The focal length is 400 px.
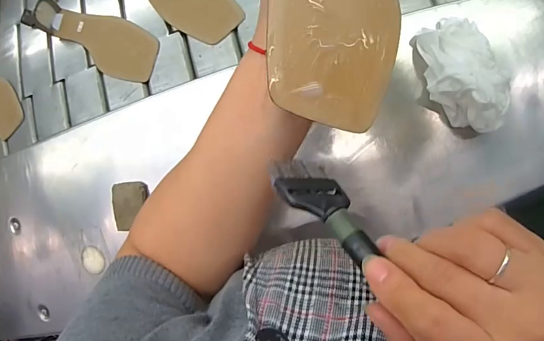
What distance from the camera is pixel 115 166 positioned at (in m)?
0.45

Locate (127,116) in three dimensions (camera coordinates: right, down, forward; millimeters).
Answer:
(-171, -59, 448)

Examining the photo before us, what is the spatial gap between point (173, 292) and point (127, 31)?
0.38 meters

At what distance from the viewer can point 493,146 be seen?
406 millimetres

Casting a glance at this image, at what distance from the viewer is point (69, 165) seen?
45.9 cm

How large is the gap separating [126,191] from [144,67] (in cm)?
16.5

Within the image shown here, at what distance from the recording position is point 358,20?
20.3 cm

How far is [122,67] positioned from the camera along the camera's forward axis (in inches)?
19.53

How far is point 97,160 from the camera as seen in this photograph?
45.5 cm

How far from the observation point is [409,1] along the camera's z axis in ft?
1.50

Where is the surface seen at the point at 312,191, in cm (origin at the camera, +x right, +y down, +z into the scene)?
(2.1, 1.1, 21.1)

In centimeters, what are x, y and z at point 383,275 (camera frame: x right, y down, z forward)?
(4.8, 4.7, 16.9)

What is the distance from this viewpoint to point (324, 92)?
20.5cm

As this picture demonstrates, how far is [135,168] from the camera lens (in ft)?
1.46
